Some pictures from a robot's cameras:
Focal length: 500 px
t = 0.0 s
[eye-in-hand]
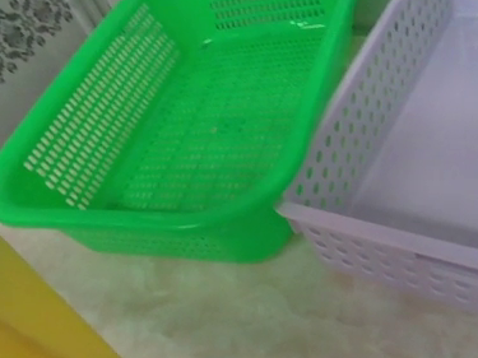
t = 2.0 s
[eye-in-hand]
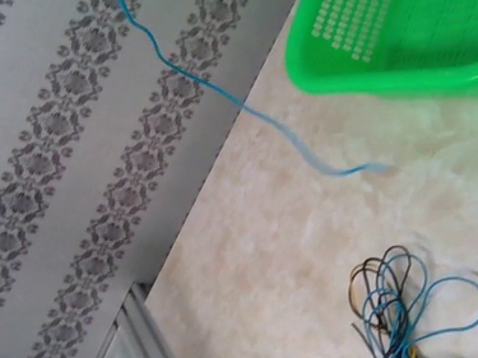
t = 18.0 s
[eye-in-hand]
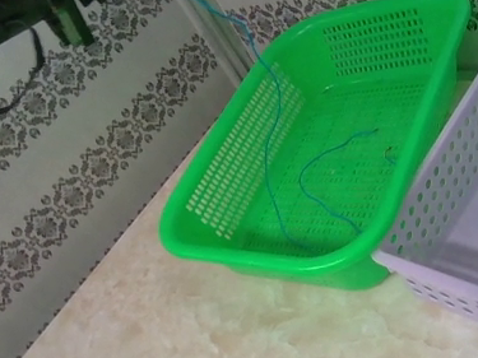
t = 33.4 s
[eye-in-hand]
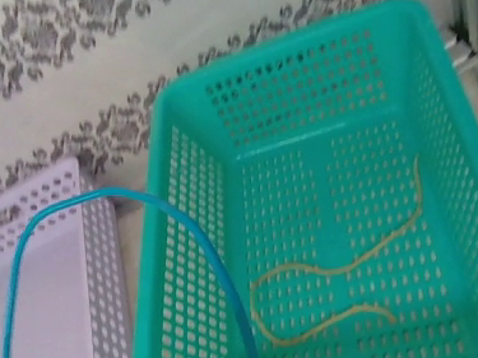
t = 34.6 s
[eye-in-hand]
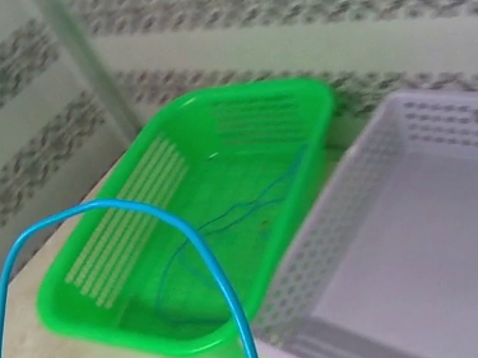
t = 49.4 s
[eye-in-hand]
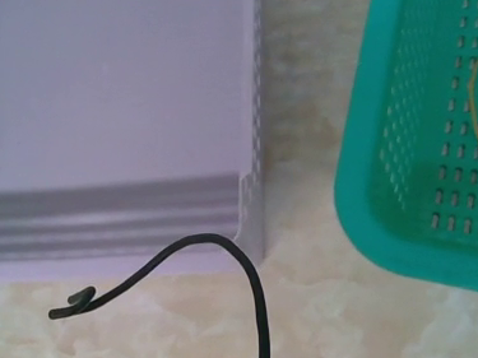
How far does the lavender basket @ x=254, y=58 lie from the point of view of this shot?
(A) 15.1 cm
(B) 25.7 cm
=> B
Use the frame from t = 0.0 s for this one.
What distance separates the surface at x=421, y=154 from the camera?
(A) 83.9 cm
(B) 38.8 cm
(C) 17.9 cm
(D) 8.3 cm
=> B
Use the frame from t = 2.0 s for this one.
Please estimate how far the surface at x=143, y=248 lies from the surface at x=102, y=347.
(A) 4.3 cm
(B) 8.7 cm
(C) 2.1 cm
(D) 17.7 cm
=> D
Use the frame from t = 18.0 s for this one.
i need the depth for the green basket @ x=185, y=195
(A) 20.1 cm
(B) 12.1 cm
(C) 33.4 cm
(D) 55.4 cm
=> D
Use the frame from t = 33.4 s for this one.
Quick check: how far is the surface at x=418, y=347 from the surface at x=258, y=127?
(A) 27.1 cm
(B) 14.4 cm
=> A
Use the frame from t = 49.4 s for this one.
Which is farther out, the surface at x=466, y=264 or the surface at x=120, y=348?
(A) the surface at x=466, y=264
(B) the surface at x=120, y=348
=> B
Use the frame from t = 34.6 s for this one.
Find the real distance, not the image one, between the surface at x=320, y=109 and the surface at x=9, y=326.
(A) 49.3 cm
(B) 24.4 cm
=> A
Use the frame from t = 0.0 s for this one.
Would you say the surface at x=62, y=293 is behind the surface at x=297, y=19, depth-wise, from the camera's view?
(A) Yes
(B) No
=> B
